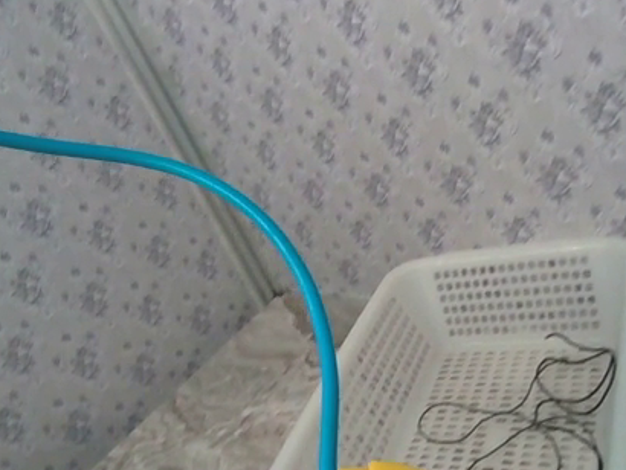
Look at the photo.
The distance between the lens and point x=300, y=32 is 67.5 centimeters.
The range from the camera to point x=226, y=164 is 91.0 centimeters.
The camera is separated from point x=269, y=287 by 100.9 centimeters.
